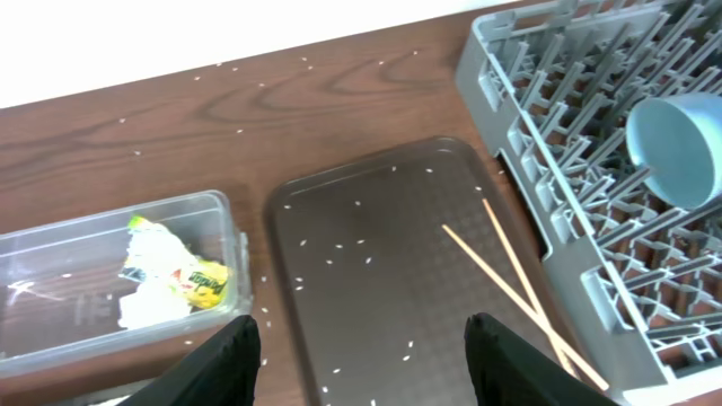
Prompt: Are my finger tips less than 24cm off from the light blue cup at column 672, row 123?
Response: No.

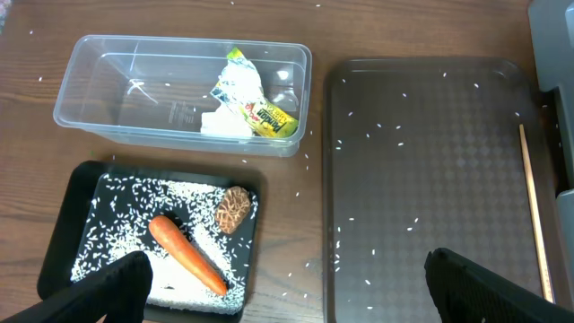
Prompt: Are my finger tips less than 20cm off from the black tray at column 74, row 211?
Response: No.

